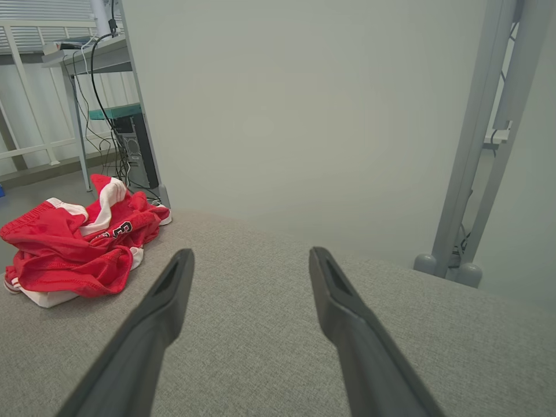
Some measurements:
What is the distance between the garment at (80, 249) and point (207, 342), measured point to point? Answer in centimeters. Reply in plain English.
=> The distance separating the garment at (80, 249) and point (207, 342) is roughly 18.2 centimeters.
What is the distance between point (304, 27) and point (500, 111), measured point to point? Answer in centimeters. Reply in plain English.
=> The distance separating point (304, 27) and point (500, 111) is roughly 37.3 centimeters.
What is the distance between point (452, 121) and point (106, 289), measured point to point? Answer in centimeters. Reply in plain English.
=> The distance separating point (452, 121) and point (106, 289) is roughly 57.0 centimeters.
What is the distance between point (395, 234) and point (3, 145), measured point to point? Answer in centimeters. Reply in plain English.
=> The distance separating point (395, 234) and point (3, 145) is roughly 266.4 centimeters.
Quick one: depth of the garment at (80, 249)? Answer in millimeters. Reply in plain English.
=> The distance from the camera to the garment at (80, 249) is 291 millimeters.
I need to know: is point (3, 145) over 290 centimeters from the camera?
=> No.
